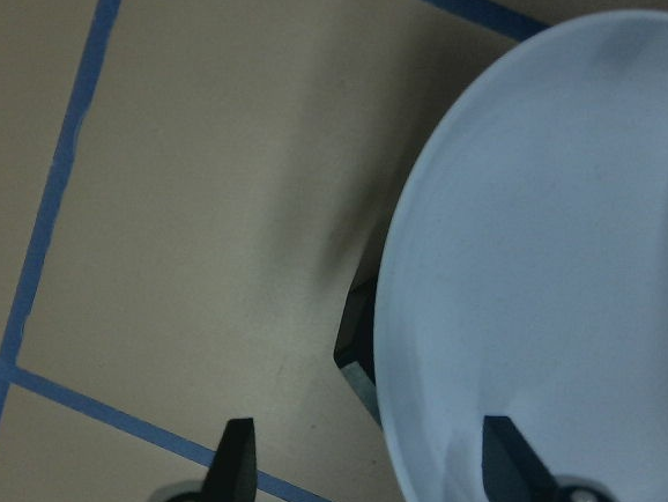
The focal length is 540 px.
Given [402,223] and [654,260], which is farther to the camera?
[654,260]

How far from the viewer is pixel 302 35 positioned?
8.74 inches

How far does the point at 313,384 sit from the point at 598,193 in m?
0.14

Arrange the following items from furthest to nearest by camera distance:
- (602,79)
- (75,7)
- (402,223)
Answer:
1. (75,7)
2. (602,79)
3. (402,223)

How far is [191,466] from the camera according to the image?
265mm

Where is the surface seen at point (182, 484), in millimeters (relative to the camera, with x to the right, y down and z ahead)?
(-76, 117, 267)

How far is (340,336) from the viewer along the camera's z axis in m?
0.19

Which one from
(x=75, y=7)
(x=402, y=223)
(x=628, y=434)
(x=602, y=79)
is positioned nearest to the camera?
(x=402, y=223)

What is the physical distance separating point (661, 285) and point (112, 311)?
0.23 metres

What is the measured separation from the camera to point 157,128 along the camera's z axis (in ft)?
0.77

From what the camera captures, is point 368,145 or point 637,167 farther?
point 368,145

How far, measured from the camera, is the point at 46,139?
23.9 centimetres

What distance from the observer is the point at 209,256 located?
0.799 feet

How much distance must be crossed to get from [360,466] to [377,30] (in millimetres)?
197

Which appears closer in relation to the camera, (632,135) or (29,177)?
(632,135)

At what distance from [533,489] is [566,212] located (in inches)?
4.46

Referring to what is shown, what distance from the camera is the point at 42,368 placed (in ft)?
0.86

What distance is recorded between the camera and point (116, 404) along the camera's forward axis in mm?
262

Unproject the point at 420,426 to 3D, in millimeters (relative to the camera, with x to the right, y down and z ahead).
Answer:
(28, 58, 177)

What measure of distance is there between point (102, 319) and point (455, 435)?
0.17 m

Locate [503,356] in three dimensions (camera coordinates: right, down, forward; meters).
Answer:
(0.062, 0.039, 0.199)

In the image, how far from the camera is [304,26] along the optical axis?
0.22 metres

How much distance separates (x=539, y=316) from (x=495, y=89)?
89 mm
